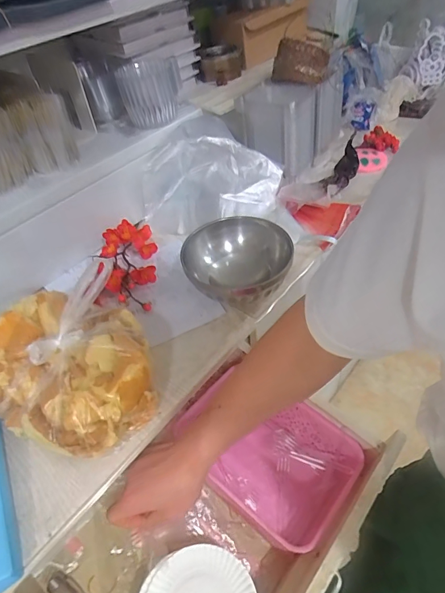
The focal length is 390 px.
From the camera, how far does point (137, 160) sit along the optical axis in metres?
0.732

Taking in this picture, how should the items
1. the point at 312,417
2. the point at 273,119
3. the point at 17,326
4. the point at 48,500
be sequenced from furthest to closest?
the point at 273,119 → the point at 312,417 → the point at 17,326 → the point at 48,500

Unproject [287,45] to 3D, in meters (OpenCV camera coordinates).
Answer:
(0.124, -0.479, 0.740)

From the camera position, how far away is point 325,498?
579mm

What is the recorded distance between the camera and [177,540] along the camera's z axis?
56.6cm

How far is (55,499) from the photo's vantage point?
46.5 cm

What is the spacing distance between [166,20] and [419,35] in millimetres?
626

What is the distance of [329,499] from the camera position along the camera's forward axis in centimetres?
57.5

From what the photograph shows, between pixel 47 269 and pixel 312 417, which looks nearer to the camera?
pixel 312 417

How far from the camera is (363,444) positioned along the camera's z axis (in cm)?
55.3

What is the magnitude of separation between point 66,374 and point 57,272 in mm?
290

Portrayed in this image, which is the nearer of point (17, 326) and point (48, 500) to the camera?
point (48, 500)

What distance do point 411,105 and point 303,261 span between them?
632 millimetres

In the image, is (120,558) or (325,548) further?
(120,558)

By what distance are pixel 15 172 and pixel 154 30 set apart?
1.269ft

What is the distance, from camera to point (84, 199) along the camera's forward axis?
2.265ft

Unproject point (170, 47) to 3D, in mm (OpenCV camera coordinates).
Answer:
(-105, -506, 796)

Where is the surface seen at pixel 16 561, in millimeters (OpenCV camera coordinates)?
(-208, 268, 413)

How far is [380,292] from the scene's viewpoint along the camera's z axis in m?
0.299

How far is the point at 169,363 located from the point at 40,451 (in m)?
0.192

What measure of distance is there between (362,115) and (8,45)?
0.780 meters

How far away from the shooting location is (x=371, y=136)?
903 millimetres

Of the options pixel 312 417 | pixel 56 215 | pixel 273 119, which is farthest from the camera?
pixel 273 119
